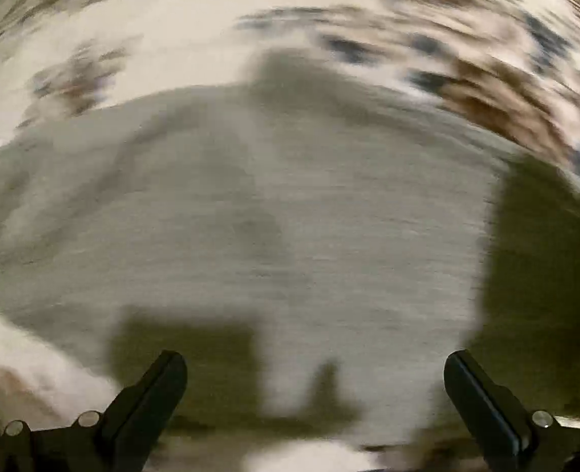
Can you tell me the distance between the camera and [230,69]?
0.767ft

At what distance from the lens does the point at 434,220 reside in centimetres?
18.3

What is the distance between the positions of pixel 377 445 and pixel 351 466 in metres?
0.029

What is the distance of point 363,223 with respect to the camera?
0.617ft

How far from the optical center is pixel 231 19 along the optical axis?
9.80 inches

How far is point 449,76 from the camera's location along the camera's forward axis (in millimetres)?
218

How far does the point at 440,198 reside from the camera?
0.184m

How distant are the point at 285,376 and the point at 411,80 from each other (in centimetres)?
24.5

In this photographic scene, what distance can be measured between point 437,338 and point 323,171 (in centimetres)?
13.3

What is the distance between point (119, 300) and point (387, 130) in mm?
220

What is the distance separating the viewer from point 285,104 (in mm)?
196

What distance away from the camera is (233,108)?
0.652ft

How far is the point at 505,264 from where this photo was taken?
0.180 metres

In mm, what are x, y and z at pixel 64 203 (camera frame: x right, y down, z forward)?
(-185, -30, 203)

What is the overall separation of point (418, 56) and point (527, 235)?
6.95 inches

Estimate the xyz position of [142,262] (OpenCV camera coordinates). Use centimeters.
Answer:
(-10.2, 1.7, 19.6)

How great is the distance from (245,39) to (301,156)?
5.73 inches

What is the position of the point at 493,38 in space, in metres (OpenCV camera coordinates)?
(0.207, -0.217, 0.227)
